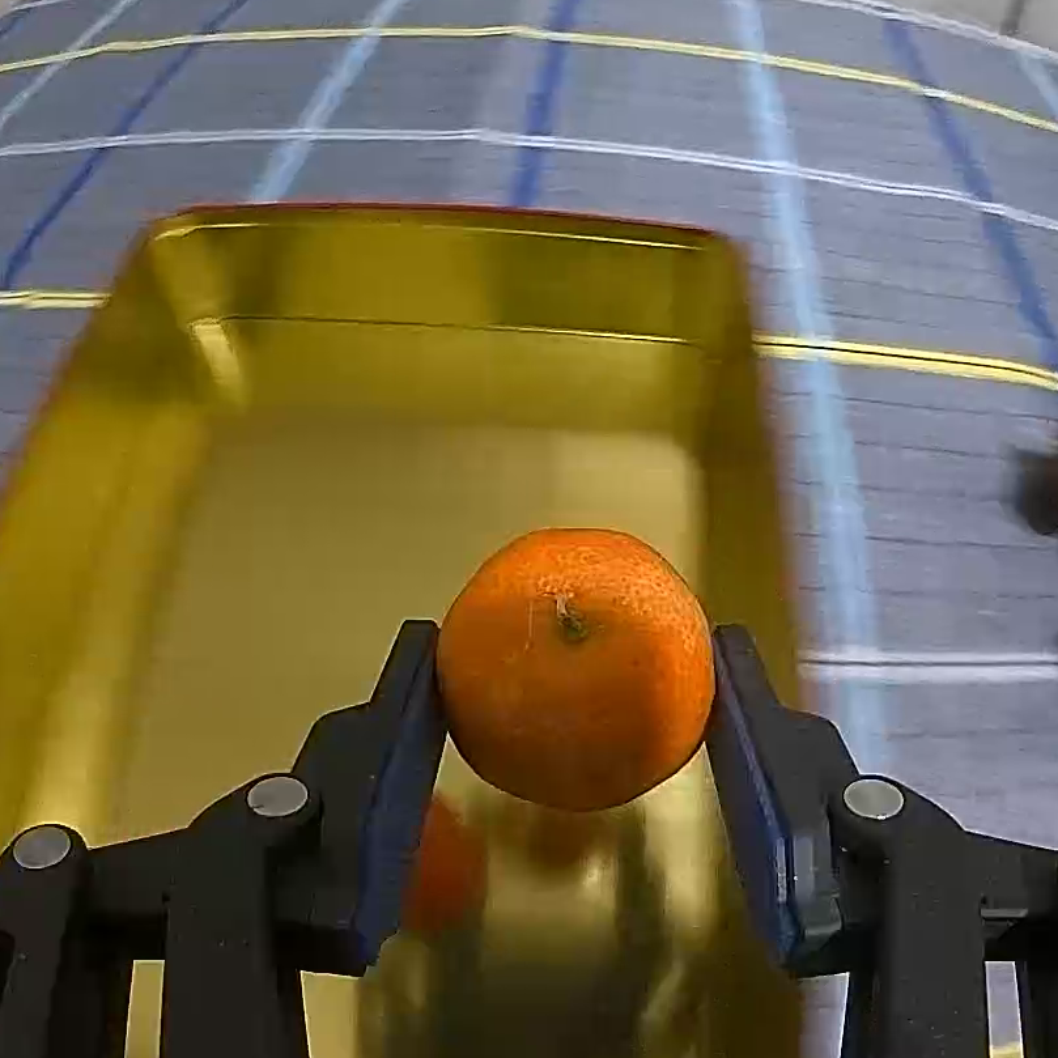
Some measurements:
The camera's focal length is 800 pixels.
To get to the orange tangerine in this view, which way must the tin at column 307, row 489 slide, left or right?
Right.
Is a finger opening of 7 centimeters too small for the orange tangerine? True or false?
False.
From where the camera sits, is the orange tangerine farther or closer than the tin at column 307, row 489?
Closer.
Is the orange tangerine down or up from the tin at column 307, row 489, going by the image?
Down.
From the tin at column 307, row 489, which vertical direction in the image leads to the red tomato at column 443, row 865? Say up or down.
Down.
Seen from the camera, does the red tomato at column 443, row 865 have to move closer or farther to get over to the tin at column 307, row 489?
Farther.
